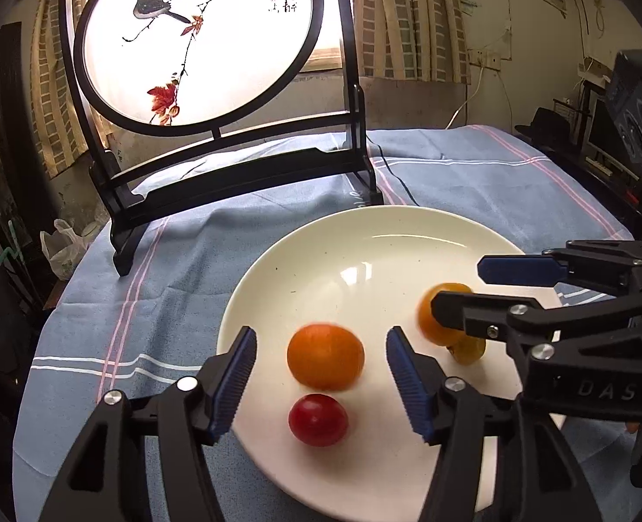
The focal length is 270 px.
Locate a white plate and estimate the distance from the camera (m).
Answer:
[367,240], 0.247 m

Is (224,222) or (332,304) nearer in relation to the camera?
(332,304)

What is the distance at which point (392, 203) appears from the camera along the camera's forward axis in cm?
31.7

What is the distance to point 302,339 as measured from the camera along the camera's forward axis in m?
0.14

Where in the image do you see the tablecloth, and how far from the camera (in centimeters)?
(476, 184), 34.0 centimeters

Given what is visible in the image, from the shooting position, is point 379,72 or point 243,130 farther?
point 379,72

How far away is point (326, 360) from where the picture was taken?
0.425 ft

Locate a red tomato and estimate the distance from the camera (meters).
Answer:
(318, 419), 0.119 meters

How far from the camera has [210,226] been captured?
12.17 inches

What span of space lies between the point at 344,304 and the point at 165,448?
0.17m

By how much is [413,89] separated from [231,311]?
3.436 feet

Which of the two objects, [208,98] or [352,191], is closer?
[208,98]

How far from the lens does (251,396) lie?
0.14 metres

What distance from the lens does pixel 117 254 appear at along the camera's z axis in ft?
0.91

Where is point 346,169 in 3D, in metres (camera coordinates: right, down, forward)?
(0.033, -0.118, 0.330)

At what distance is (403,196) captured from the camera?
0.33 m

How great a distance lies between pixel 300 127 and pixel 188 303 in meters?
0.23

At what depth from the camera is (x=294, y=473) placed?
10.4cm

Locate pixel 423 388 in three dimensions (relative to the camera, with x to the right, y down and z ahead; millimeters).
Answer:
(33, 40, 74)

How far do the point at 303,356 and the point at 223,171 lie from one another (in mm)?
264
